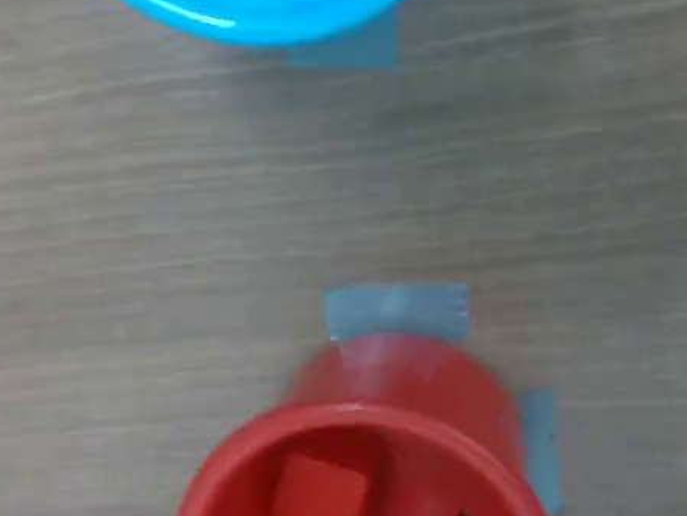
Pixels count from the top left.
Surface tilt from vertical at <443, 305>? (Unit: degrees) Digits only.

90

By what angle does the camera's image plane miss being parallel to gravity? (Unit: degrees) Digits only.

71

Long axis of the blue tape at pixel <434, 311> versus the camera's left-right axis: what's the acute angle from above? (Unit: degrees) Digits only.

4

